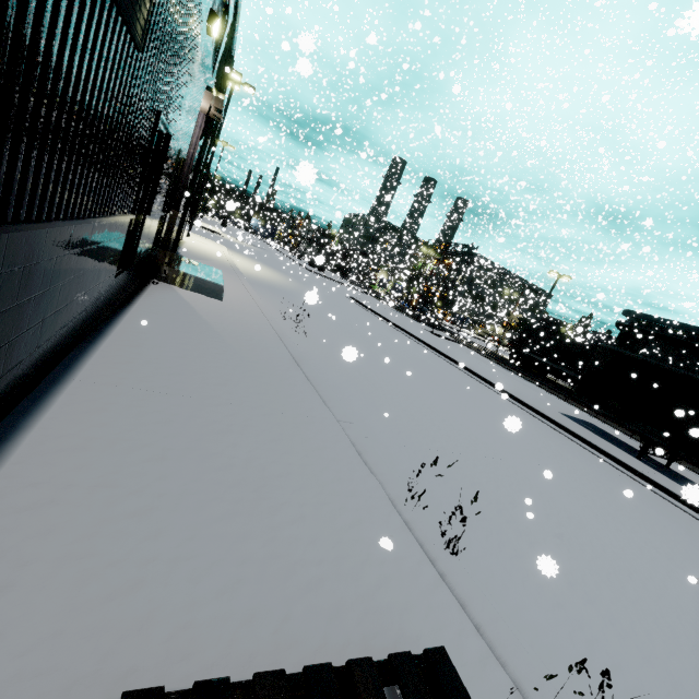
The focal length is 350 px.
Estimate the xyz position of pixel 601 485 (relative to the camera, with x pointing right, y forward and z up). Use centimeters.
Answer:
(662, 919, -357)

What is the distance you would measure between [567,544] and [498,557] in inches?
75.5

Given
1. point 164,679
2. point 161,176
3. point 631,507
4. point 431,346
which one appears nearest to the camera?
point 164,679

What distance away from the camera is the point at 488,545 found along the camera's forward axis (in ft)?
15.0

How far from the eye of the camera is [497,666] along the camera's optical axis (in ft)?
8.73

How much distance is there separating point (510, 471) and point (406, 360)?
24.6ft

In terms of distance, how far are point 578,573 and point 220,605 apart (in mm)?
4969

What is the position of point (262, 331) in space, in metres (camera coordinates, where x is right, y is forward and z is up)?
(-2.20, 8.84, 0.46)

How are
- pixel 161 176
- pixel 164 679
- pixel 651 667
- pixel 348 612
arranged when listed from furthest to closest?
pixel 161 176 → pixel 651 667 → pixel 348 612 → pixel 164 679

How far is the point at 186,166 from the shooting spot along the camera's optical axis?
40.4 ft

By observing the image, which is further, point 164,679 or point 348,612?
point 348,612

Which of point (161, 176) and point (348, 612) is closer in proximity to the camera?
point (348, 612)

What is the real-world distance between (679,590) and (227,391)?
7748mm

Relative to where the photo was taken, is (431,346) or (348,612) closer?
(348,612)

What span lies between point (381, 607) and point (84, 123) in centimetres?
447

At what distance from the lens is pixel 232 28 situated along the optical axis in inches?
403

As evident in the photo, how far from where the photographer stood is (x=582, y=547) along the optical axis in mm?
5574

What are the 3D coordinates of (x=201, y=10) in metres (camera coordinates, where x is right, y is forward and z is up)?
(-2.45, 5.79, 5.62)

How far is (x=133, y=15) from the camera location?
2990mm

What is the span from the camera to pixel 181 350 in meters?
5.79

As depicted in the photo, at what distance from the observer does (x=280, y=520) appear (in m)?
3.16

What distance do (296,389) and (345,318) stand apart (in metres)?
13.1

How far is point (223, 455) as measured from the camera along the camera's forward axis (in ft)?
12.1
